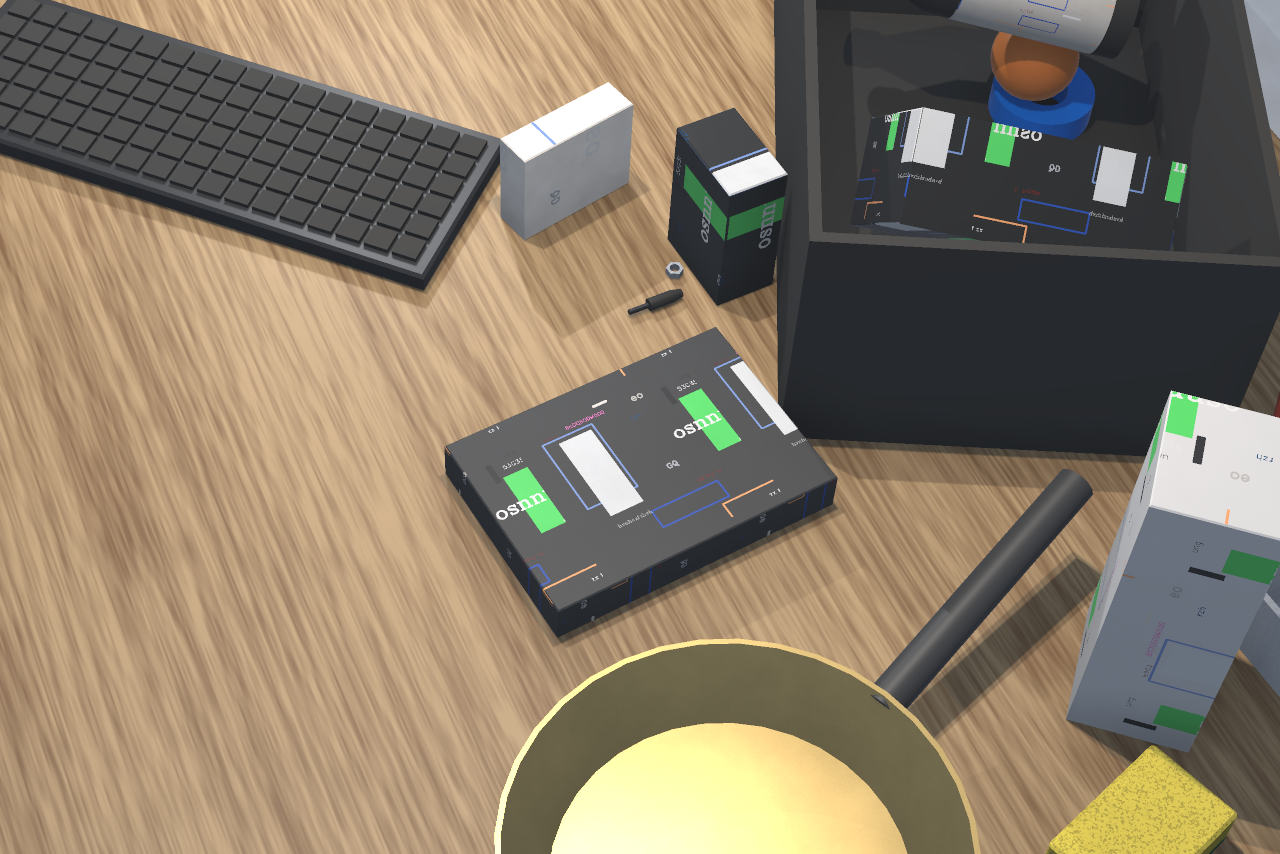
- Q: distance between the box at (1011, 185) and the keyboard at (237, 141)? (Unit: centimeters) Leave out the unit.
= 50
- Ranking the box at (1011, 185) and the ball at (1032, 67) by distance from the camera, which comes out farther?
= ball
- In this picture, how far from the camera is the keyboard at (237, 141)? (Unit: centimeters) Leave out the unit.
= 141
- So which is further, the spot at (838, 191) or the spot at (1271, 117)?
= spot at (1271, 117)
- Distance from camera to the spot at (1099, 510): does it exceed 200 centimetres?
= No.
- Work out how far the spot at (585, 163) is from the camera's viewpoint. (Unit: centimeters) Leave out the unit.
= 138
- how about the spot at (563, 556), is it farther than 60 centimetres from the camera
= Yes.
